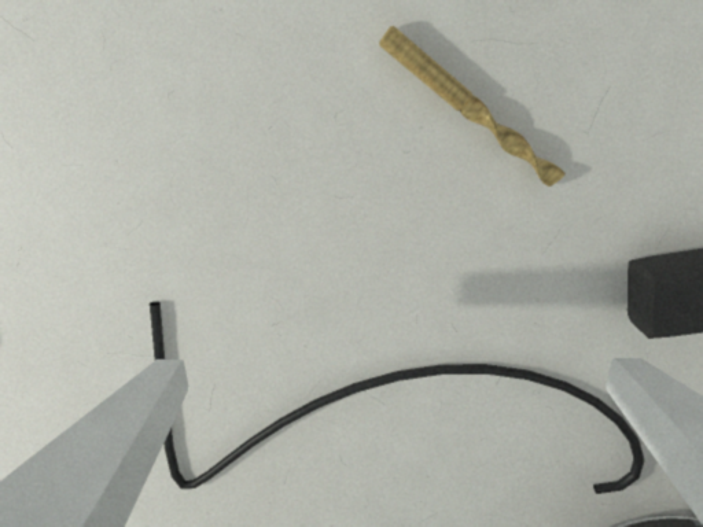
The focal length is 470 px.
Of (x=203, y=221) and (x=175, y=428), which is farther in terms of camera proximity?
(x=175, y=428)

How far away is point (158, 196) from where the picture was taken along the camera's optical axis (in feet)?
0.46

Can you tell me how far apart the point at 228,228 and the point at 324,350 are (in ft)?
0.17

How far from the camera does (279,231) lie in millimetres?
143

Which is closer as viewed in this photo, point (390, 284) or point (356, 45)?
point (356, 45)

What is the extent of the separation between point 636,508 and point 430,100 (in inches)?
6.62

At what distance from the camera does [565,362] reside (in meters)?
0.15

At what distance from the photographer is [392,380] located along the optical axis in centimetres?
15.7

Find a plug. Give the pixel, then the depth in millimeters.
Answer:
(666, 294), 128 millimeters

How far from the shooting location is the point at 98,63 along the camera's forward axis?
0.420ft

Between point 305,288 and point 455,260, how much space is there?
1.88 inches

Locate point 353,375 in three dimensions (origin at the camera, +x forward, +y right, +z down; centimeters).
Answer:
(16.1, 0.1, 3.8)

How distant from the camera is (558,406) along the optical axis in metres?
0.16

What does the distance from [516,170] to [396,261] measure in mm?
44

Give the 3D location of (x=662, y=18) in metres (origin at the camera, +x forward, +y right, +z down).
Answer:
(0.117, 0.078, -0.061)

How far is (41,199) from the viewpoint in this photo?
0.14 metres

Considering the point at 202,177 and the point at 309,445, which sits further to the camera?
the point at 309,445

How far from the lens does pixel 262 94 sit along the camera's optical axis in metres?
0.13
